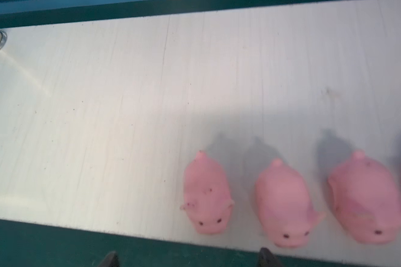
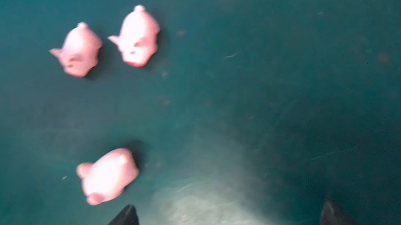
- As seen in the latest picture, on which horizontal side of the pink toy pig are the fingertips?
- Right.
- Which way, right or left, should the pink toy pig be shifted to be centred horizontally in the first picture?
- Left.
